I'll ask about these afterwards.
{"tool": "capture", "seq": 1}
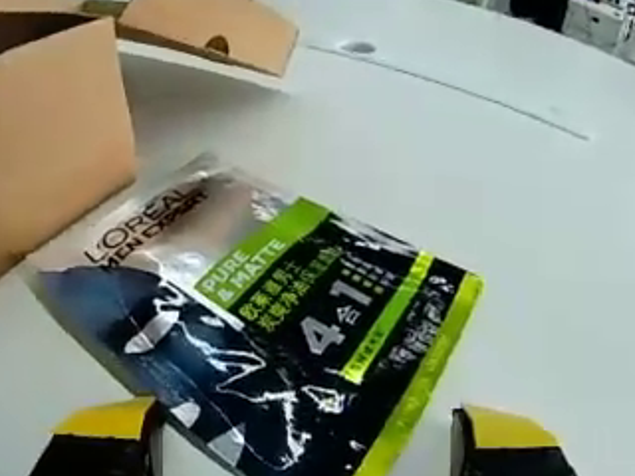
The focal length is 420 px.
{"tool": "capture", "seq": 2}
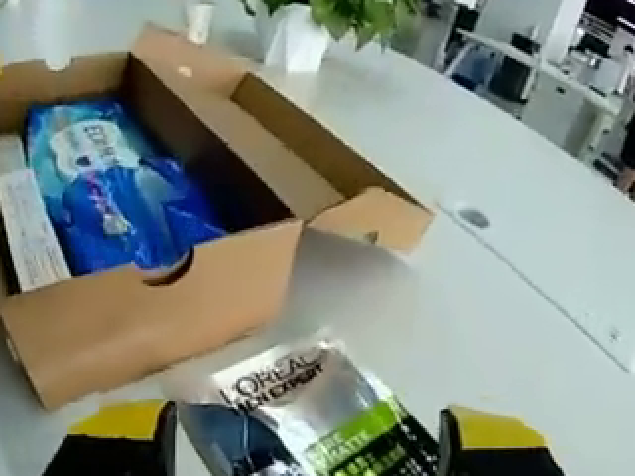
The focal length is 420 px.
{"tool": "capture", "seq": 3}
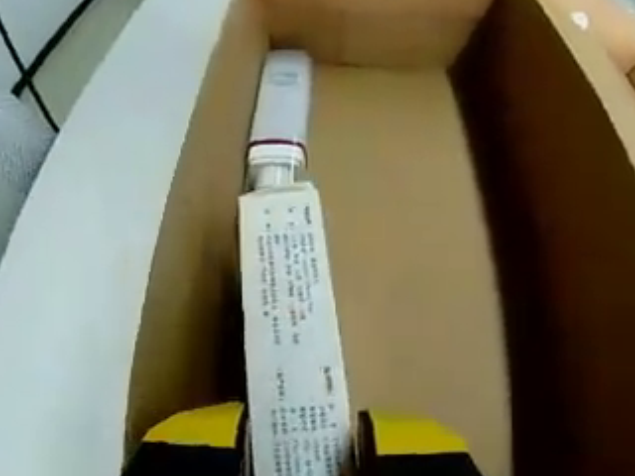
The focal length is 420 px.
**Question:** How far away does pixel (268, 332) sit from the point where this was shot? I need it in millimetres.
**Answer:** ~114 millimeters

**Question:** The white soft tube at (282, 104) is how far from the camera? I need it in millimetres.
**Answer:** ~212 millimeters

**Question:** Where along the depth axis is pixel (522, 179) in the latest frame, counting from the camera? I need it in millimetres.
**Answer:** ~199 millimeters

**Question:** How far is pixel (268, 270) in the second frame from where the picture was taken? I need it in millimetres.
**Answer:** ~226 millimeters

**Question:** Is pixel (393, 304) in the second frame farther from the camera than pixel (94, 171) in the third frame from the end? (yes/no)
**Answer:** yes

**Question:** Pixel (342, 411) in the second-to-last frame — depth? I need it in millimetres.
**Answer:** ~234 millimeters

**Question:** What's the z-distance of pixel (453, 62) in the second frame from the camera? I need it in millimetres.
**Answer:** ~3717 millimeters

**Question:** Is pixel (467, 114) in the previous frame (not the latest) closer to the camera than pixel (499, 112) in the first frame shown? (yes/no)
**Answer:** no

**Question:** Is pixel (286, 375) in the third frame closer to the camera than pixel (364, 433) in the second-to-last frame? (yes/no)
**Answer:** yes

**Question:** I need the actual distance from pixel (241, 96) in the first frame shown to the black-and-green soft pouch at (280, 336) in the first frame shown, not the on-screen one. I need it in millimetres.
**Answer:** ~218 millimeters

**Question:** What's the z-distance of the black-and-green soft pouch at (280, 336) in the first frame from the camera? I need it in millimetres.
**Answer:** ~146 millimeters

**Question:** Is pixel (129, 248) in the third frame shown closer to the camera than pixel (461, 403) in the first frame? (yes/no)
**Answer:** no

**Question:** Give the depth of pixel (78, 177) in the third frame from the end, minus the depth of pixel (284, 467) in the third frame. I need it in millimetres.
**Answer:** 77 millimeters

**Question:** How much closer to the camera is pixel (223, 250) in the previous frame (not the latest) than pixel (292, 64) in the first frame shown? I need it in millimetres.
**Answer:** 172 millimeters

